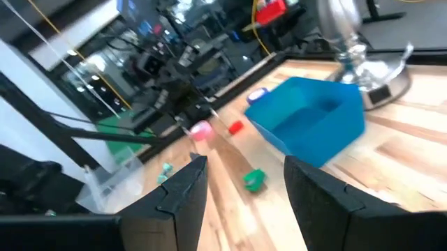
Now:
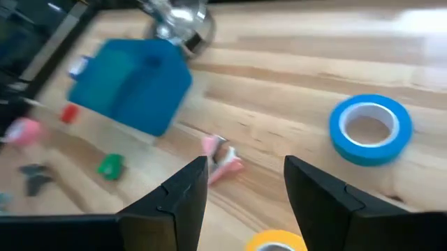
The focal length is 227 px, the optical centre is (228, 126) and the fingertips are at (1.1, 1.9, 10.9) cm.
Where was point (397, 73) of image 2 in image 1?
out of view
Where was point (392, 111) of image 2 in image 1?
out of view
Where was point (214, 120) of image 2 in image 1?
[381, 178]
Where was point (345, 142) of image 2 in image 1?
out of view
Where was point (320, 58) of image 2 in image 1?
out of view
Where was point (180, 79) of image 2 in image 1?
[353, 125]
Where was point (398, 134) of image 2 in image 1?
out of view
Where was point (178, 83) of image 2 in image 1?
[350, 127]
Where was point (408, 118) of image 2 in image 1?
out of view
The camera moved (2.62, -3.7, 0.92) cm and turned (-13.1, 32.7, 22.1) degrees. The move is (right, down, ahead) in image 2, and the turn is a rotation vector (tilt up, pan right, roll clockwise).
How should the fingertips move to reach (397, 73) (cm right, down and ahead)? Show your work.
Match in image 1: out of view, so can't triangulate
Estimated depth ≈ 22.5 cm
Right of the camera ≈ 17.0 cm
Down from the camera ≈ -5.3 cm
From the fingertips = (right, down, depth) - fingertips = (17.0, -5.3, 22.5) - (1.1, 1.9, 10.9) = (15.9, -7.2, 11.6) cm
Between the fingers? no
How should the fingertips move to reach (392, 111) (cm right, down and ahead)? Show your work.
Match in image 1: out of view, so can't triangulate
Estimated depth ≈ 19.3 cm
Right of the camera ≈ 14.1 cm
Down from the camera ≈ -1.3 cm
From the fingertips = (right, down, depth) - fingertips = (14.1, -1.3, 19.3) - (1.1, 1.9, 10.9) = (13.0, -3.2, 8.4) cm
Between the fingers? no
